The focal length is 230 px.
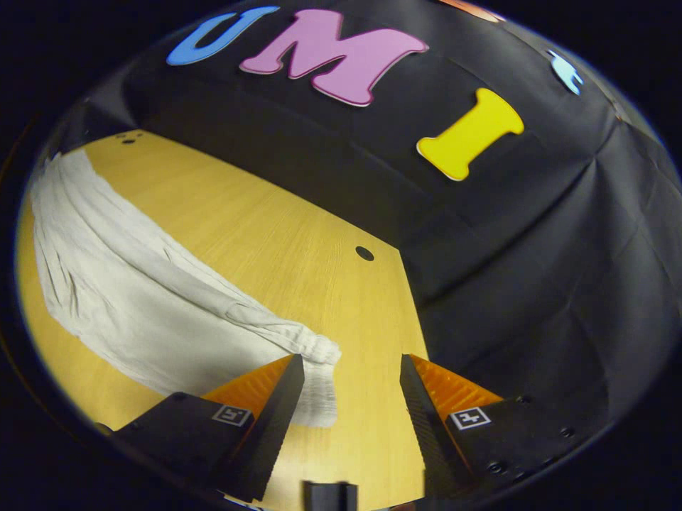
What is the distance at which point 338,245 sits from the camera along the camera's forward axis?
0.550m

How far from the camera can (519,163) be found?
17.14 inches

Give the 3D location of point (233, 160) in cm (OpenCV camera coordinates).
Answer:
(-31.4, -31.2, 55.2)

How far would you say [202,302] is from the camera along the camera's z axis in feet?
0.785

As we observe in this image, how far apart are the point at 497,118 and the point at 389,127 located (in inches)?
11.23

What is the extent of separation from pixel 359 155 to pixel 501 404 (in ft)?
1.904

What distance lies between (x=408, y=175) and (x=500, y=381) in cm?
71.0

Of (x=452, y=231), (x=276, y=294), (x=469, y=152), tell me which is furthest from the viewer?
(x=452, y=231)

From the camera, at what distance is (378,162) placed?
52.4 cm

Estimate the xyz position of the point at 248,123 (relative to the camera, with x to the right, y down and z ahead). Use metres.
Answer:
(-0.245, -0.387, 0.459)

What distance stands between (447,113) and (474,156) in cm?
14.7

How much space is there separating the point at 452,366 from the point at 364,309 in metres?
0.460

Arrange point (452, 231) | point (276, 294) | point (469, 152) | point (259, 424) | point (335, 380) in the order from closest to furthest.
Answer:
1. point (259, 424)
2. point (335, 380)
3. point (276, 294)
4. point (469, 152)
5. point (452, 231)

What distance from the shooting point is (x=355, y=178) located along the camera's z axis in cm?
56.7

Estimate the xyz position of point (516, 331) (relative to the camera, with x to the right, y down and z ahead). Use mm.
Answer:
(504, 246, 479)

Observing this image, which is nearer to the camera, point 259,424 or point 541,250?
point 259,424

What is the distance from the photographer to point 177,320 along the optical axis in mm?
206

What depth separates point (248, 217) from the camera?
0.473 m

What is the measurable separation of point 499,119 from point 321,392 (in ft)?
2.351

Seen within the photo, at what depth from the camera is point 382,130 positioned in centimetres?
45.7

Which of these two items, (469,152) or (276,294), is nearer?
(276,294)

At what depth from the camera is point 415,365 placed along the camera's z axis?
11.8cm

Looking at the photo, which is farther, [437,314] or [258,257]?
[437,314]
